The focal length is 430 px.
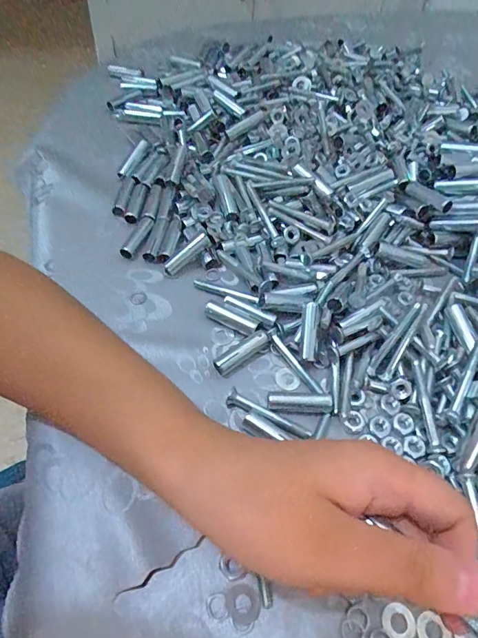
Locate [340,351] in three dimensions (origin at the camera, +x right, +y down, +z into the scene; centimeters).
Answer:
(6.5, 2.1, 27.8)

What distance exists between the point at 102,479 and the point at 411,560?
0.164 meters

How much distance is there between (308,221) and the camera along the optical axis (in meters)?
0.341

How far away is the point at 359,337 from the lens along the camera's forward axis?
28.3cm

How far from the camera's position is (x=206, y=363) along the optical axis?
284 mm

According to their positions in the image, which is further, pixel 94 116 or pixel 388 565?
pixel 94 116

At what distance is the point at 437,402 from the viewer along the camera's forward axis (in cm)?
27.2

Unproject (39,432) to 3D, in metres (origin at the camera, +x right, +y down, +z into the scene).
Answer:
(-0.119, 0.068, 0.258)

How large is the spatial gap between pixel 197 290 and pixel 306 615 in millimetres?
208

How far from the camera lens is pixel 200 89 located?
42.6 centimetres

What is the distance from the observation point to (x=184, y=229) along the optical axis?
0.345 metres

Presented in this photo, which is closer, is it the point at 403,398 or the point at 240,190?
the point at 403,398

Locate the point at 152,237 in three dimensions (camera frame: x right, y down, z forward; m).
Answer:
(-0.069, -0.065, 0.343)

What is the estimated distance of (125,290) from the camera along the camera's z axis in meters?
0.315

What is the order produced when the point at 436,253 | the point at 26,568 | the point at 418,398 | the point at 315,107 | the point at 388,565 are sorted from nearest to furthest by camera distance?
the point at 388,565 → the point at 26,568 → the point at 418,398 → the point at 436,253 → the point at 315,107

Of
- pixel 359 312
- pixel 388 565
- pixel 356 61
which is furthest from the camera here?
pixel 356 61

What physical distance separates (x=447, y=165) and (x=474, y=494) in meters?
0.253

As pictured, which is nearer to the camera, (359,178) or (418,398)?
(418,398)

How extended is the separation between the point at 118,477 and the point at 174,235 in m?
0.186

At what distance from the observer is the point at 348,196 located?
354mm

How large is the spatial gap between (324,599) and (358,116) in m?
0.383

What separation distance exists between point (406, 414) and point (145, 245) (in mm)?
224

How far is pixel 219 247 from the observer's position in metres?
0.338
